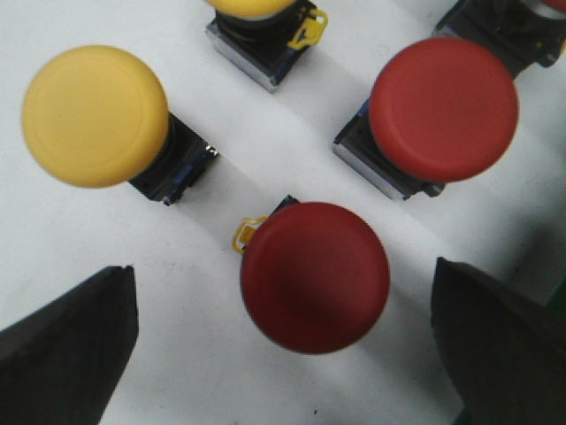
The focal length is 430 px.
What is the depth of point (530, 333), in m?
0.071
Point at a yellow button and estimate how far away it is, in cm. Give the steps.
Position in the image: (95, 115)
Endpoints: (22, 116), (168, 116)
Span in pixels = 168 - 22 = 146 px
Real span ~ 3.7 cm
Depth = focal length * real span / span in pixels = 430 * 3.7 / 146 = 10.9 cm
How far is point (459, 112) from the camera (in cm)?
11.2
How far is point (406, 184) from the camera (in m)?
0.151
